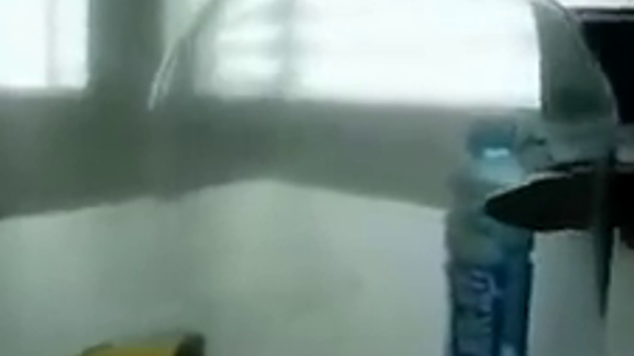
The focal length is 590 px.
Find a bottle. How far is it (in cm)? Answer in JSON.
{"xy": [486, 250], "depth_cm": 39.8}
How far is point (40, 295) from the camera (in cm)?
54.8
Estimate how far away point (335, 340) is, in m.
0.519
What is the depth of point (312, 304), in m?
0.610
